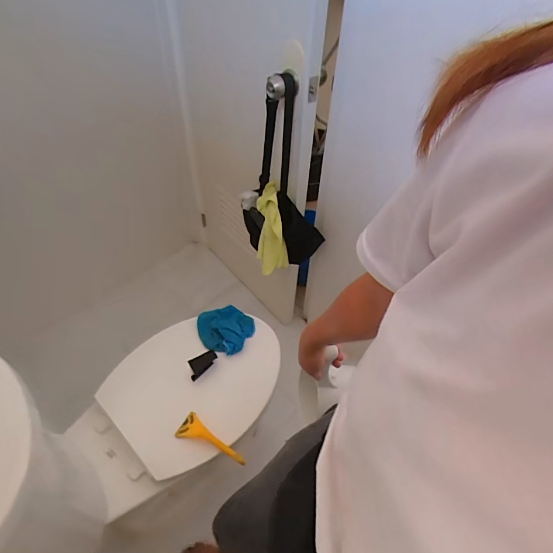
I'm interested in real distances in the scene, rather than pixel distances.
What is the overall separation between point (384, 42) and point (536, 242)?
92.9 cm

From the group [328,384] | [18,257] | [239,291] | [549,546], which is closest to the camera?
[549,546]

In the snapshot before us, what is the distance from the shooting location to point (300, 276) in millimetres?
1516

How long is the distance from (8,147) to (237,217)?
2.588 ft

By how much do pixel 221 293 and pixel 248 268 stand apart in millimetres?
165

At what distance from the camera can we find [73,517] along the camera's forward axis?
681 millimetres

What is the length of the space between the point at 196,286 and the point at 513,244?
58.97 inches

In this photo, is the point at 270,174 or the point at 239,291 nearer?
the point at 270,174

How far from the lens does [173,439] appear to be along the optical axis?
0.822 metres

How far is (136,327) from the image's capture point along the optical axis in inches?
59.20

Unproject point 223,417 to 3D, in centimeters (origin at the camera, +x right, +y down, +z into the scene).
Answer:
(-12.3, 32.3, 85.3)

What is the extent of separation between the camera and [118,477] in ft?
2.611

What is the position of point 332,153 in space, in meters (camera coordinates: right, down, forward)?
(0.165, -0.361, 1.092)

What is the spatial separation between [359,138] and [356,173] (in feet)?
0.380

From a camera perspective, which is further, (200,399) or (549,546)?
(200,399)

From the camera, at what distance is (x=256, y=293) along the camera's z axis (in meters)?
1.644

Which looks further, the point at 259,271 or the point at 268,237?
the point at 259,271

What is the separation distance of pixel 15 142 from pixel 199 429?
891 mm

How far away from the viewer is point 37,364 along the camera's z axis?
4.437ft

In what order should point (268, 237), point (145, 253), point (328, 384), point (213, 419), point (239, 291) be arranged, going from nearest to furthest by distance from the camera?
1. point (328, 384)
2. point (213, 419)
3. point (268, 237)
4. point (145, 253)
5. point (239, 291)

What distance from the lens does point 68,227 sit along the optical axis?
1246 millimetres

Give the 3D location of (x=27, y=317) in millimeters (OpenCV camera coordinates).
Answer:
(-874, 144, 1306)

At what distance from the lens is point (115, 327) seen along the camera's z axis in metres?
1.467
